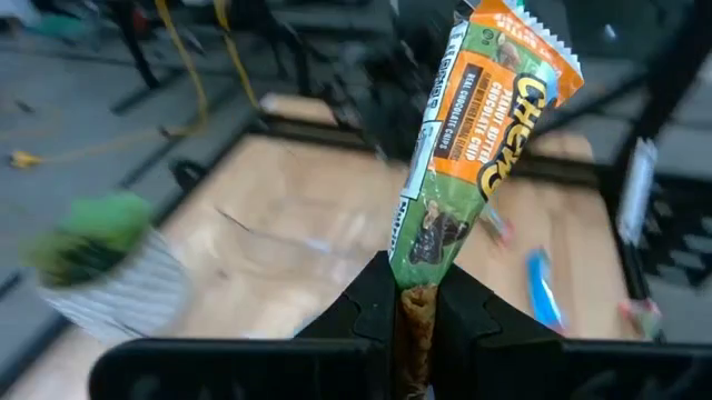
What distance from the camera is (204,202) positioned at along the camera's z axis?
0.654 metres

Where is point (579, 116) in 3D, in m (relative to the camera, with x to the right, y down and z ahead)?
(0.352, -0.140, 0.571)

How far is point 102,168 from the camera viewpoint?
217.7 centimetres

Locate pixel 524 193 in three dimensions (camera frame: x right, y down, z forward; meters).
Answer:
(0.301, -0.017, 0.653)

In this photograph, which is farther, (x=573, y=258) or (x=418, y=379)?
(x=573, y=258)

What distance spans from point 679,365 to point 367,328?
0.040m

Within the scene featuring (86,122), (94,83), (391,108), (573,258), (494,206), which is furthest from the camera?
(94,83)

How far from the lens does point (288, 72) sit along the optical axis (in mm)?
3053

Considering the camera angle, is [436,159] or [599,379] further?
[436,159]

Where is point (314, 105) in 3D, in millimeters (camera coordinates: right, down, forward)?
(-111, -244, 890)

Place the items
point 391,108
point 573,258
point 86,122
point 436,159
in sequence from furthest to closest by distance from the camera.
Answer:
1. point 86,122
2. point 573,258
3. point 391,108
4. point 436,159

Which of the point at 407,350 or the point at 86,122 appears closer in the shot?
the point at 407,350

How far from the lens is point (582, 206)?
627 mm

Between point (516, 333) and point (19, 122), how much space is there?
3600 mm

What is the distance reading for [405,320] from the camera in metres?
0.081

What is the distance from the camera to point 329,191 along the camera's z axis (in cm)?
67.1

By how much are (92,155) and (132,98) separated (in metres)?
0.770

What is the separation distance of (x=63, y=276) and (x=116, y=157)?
89.67 inches

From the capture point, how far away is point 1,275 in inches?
63.89

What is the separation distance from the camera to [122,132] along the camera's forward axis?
2465 millimetres

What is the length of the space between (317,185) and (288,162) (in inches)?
3.78

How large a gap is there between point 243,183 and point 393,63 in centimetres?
37.3

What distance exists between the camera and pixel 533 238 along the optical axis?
57.6 cm
